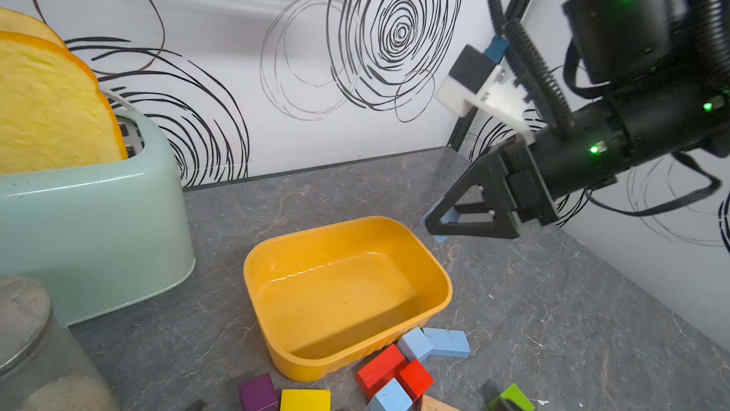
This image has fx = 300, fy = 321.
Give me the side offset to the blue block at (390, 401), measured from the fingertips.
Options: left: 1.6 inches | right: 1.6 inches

right: 1.6 inches

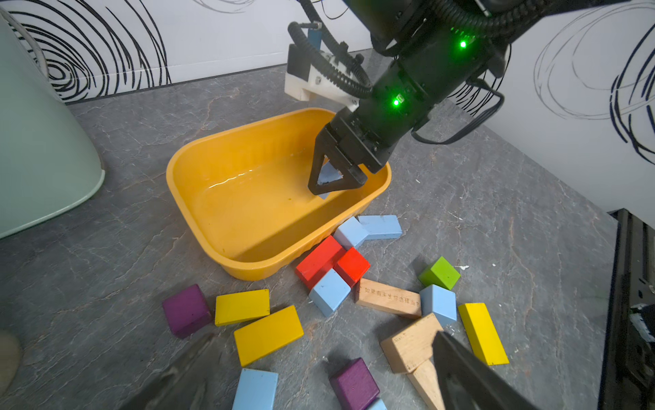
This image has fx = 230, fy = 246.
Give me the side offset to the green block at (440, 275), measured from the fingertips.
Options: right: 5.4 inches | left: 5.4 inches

right: 5.4 inches

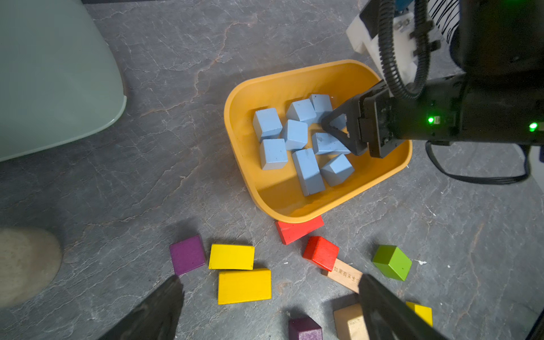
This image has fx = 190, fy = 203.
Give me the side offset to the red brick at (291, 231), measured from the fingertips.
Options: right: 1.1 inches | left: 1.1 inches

right: 1.1 inches

